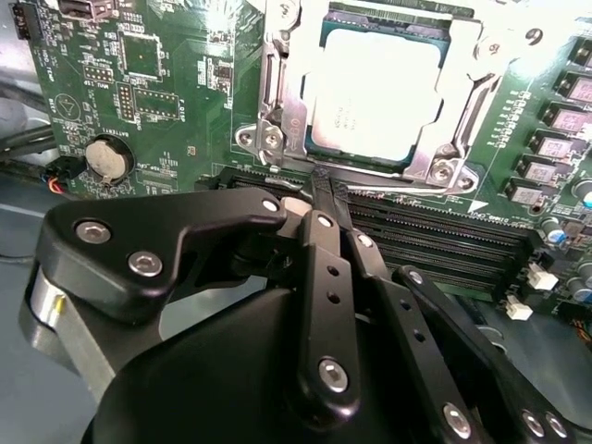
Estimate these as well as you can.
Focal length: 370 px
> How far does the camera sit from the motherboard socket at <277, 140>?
Approx. 14.9 centimetres
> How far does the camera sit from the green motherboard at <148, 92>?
Approx. 15.5 centimetres
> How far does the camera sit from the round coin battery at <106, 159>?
Approx. 17.1 centimetres
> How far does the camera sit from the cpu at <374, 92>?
Approx. 13.0 centimetres
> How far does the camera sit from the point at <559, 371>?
Approx. 15.9 centimetres
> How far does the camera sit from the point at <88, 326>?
Approx. 6.4 centimetres
